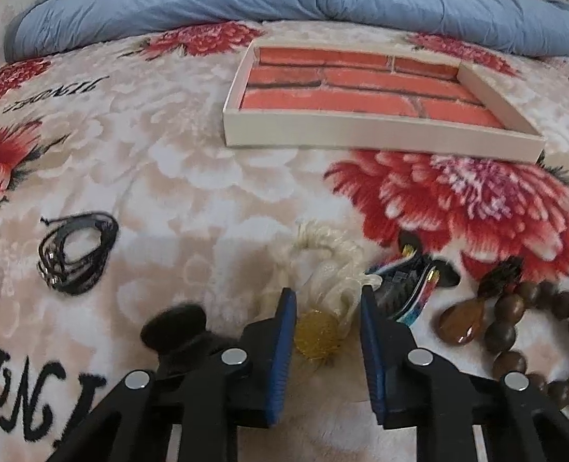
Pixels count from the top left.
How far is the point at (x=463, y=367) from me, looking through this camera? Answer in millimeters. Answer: Roughly 138 mm from the viewpoint.
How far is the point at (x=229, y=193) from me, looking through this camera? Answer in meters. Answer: That's 0.224 m.
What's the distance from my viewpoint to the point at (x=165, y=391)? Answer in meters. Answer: It's about 0.071 m away.
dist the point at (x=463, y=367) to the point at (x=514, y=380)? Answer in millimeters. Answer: The distance is about 97 mm.
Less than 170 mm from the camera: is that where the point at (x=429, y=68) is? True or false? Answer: False
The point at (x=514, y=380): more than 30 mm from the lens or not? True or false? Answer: True
